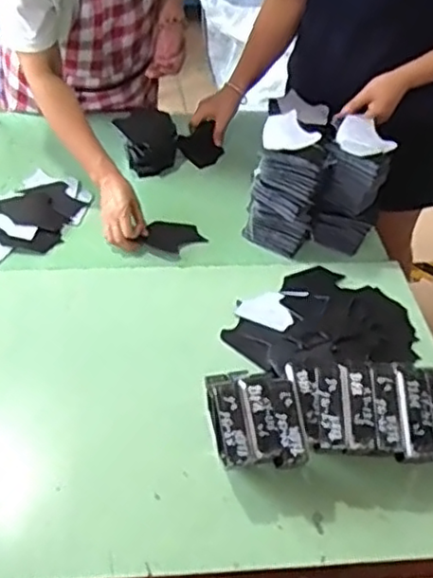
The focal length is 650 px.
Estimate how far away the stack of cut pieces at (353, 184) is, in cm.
115.2
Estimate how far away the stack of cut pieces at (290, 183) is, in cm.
115.5
